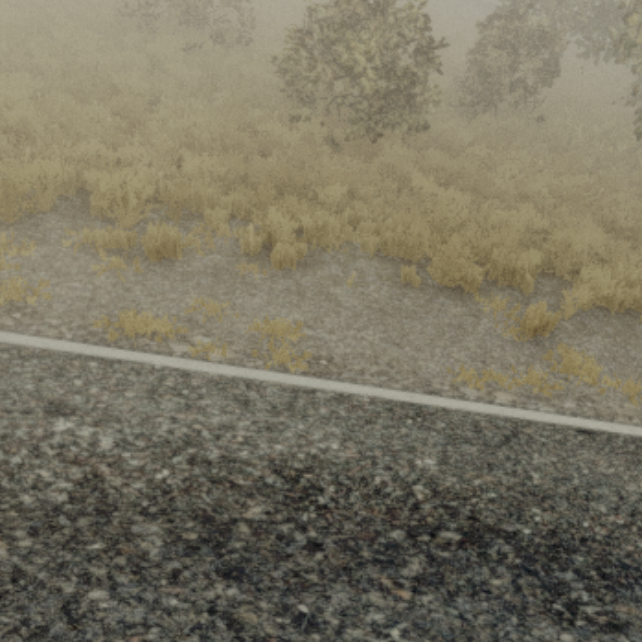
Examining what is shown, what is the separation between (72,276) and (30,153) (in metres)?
3.39

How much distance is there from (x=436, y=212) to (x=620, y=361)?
3634 mm

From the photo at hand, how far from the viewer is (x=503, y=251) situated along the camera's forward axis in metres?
8.35

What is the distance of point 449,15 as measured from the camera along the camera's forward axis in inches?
1217

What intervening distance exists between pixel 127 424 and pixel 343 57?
26.9ft

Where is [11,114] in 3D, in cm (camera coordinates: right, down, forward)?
(-428, -281, 929)

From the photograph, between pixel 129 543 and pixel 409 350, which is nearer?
pixel 129 543

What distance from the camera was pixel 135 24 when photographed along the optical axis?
642 inches

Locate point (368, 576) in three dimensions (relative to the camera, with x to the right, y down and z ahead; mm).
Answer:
(325, 1720, 3742)

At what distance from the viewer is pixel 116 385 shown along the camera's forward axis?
16.8 ft

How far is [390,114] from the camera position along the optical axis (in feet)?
39.8

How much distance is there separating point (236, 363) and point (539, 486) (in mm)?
3078

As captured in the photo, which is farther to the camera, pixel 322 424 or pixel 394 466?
pixel 322 424

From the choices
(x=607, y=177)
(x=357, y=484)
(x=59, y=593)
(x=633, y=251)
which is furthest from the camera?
(x=607, y=177)

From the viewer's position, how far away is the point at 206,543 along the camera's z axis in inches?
151

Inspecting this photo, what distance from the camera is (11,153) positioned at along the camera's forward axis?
920cm

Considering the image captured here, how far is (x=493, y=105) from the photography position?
16.0 meters

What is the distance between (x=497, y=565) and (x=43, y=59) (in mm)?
11935

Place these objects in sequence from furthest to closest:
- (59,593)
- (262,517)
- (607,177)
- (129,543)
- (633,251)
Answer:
(607,177) > (633,251) > (262,517) > (129,543) > (59,593)

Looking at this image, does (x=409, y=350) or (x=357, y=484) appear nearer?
(x=357, y=484)

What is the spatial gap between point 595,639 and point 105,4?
1819 cm

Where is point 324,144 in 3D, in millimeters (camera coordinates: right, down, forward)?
(145, -3254, 11740)

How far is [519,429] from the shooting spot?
5.37 metres
